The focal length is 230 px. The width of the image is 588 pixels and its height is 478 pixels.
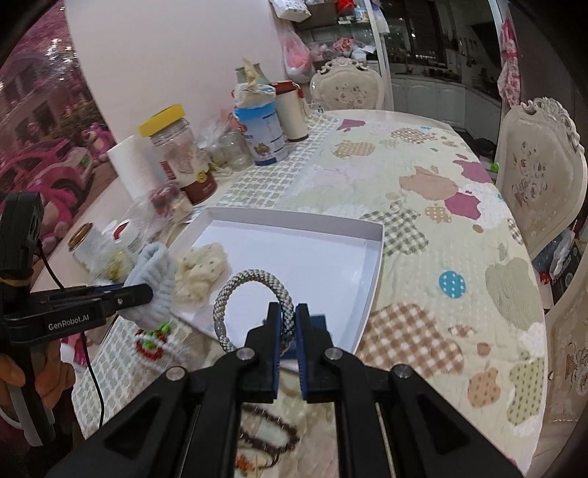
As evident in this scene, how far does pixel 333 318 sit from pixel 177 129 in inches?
19.64

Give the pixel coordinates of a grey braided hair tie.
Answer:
(253, 276)

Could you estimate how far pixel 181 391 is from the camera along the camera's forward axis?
0.06 metres

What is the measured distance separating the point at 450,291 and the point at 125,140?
0.66 metres

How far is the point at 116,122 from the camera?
381 millimetres

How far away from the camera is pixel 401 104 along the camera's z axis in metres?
2.26

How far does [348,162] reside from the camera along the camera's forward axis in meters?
0.47

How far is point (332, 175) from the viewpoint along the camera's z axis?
451 mm

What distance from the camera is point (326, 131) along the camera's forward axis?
0.65 meters

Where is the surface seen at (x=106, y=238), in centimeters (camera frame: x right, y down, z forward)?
(-36.4, -2.6, 35.5)

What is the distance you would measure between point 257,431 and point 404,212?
36.9cm

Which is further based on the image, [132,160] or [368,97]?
[368,97]

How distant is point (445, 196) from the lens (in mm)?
327

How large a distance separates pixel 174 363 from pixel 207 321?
78mm

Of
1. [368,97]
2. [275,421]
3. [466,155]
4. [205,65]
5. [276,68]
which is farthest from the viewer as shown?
[368,97]

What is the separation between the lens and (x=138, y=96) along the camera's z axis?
410mm

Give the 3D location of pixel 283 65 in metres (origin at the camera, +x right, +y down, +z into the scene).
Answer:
(-0.006, -1.165, 1.055)

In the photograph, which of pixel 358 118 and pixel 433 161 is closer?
pixel 433 161
